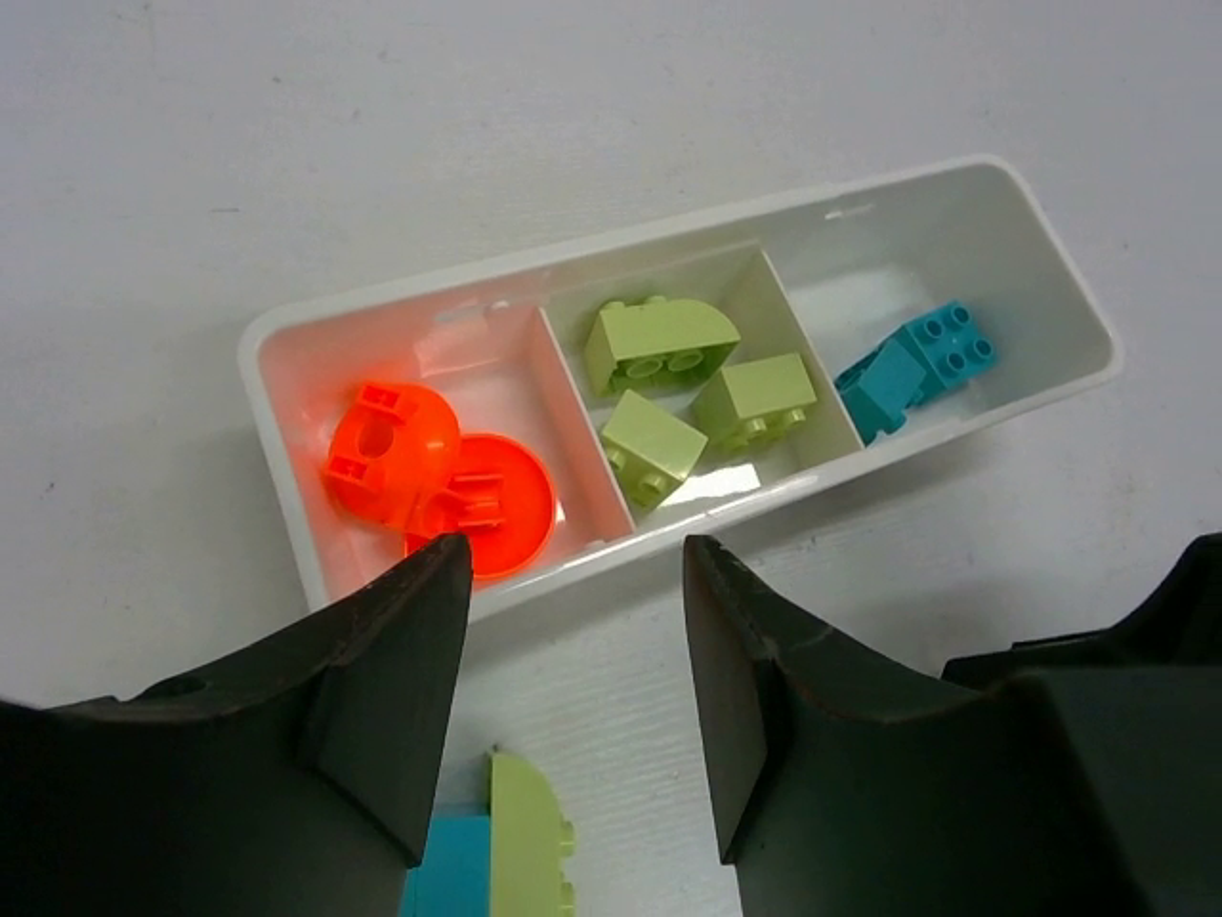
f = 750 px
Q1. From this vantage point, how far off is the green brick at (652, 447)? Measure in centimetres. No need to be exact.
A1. 24

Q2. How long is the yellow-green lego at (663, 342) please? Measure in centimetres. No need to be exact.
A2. 5

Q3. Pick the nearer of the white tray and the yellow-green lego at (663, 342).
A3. yellow-green lego

